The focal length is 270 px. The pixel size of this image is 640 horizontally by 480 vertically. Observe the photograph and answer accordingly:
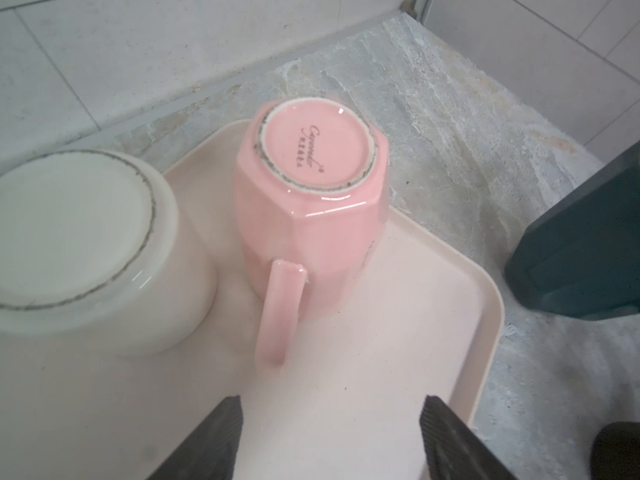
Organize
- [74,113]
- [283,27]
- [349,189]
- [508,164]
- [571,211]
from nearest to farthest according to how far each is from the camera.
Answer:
[349,189] < [571,211] < [74,113] < [508,164] < [283,27]

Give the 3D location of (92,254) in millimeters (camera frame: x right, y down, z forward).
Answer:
(-87, 5, 107)

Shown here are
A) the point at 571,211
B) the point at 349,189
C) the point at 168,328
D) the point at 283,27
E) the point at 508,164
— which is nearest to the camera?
the point at 349,189

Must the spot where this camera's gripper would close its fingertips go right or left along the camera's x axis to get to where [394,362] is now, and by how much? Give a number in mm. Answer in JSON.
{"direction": "right", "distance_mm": 46}

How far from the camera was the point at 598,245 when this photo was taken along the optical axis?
14.1cm

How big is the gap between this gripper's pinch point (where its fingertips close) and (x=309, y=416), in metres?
0.081

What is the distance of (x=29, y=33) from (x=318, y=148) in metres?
0.243

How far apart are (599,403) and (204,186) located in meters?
0.338

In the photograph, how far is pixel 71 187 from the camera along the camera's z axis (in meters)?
0.118

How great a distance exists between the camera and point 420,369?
17.7cm

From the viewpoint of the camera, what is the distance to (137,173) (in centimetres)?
12.3

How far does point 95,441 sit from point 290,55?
36.0 centimetres

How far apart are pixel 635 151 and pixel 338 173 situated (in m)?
0.171

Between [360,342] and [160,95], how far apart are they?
0.945 ft

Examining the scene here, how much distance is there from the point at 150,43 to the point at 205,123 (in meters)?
0.074

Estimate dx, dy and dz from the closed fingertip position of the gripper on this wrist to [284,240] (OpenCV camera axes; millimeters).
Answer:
(-19, -54, 14)

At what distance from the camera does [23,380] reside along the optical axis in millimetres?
153

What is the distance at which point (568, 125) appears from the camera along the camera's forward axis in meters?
0.357

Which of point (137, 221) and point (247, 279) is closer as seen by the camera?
point (137, 221)

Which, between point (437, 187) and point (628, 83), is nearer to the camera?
point (437, 187)

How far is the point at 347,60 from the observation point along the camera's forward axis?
32.8cm

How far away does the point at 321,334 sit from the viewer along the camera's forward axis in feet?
0.591

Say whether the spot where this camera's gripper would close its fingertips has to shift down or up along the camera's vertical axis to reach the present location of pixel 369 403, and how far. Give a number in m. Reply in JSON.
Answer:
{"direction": "down", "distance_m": 0.042}

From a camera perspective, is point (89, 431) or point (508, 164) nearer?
point (89, 431)

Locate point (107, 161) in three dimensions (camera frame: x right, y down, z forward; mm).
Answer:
(-92, -31, 122)

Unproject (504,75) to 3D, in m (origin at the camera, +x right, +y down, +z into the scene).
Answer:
(0.270, -0.224, 0.387)

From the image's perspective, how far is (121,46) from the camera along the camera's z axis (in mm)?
238
